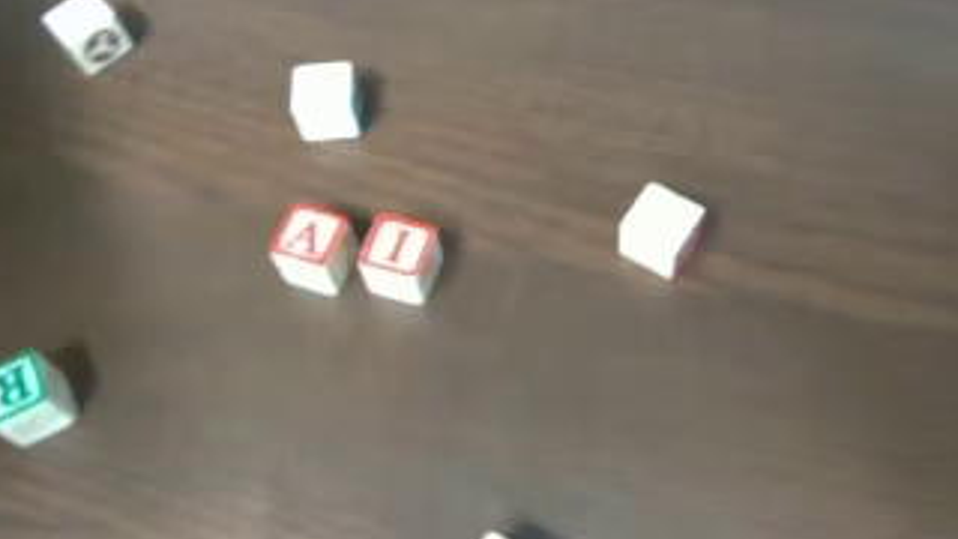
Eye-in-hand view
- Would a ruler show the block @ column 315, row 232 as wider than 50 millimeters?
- no
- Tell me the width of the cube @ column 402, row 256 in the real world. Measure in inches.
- I'd say 1.5 inches.
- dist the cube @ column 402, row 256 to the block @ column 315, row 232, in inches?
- About 1.8 inches.
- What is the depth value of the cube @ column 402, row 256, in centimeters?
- It's 46.6 centimeters away.
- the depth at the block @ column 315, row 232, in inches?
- Close to 18.7 inches.
